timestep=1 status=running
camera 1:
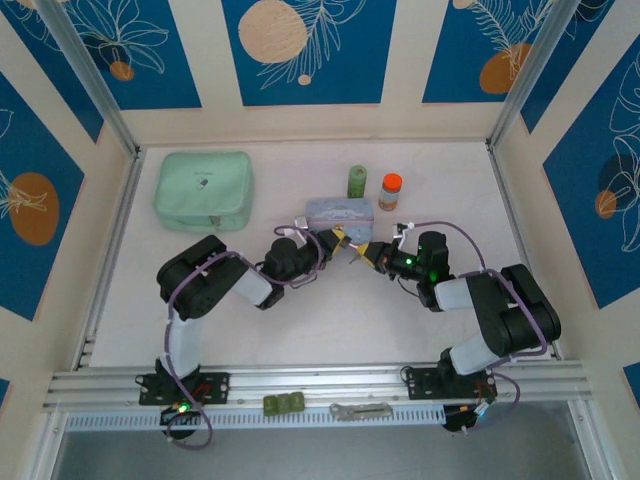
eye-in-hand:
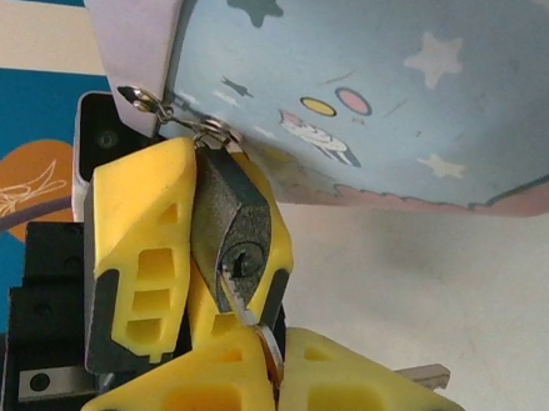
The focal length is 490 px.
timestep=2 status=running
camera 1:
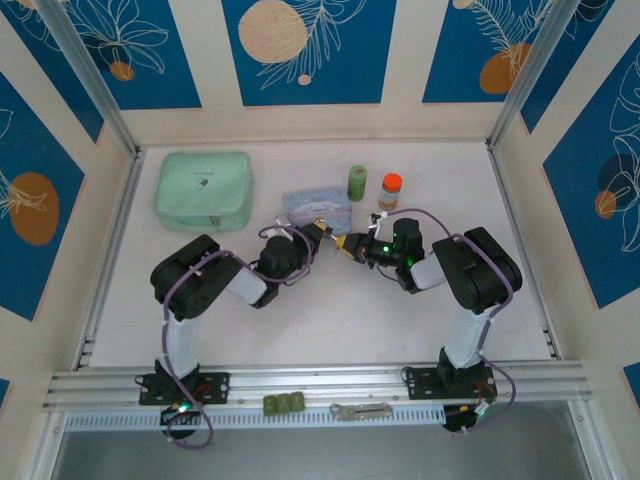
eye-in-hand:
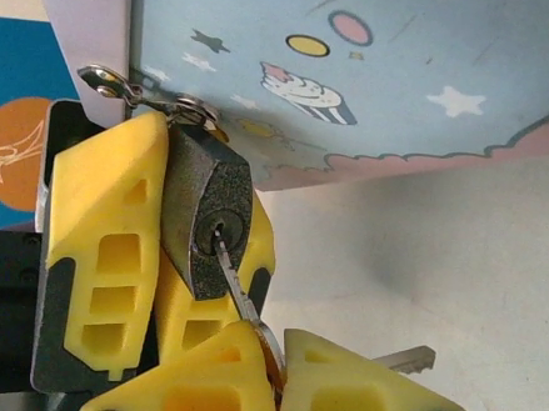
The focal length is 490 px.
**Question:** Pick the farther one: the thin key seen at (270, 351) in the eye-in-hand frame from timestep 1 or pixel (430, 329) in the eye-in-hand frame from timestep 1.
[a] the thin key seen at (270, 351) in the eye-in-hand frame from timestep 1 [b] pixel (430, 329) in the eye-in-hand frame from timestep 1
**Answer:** b

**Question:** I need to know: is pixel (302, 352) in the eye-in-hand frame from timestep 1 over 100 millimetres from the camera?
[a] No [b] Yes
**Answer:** a

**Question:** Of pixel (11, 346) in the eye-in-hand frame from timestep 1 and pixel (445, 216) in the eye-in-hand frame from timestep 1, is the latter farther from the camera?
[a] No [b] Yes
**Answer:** b

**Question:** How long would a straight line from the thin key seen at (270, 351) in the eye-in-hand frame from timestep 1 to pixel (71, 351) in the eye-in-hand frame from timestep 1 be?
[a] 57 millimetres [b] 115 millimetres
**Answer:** b

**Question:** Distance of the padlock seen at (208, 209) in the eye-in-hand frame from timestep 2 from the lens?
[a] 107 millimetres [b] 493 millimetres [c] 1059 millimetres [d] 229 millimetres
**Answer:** a

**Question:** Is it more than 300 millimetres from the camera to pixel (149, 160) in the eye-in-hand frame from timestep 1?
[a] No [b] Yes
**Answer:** a

